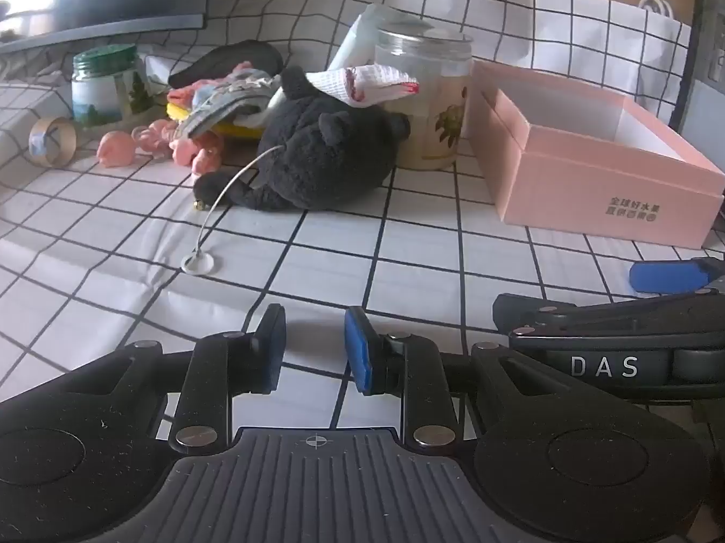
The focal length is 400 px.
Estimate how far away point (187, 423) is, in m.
0.062
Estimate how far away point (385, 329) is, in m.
0.170
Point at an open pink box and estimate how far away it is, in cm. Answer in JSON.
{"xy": [609, 195], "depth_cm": 20.9}
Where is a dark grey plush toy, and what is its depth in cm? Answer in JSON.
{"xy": [325, 157], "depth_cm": 20.5}
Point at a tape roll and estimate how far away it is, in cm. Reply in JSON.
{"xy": [52, 141], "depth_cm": 27.9}
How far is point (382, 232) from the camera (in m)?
0.229
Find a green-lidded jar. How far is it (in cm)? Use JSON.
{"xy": [106, 87], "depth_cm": 31.4}
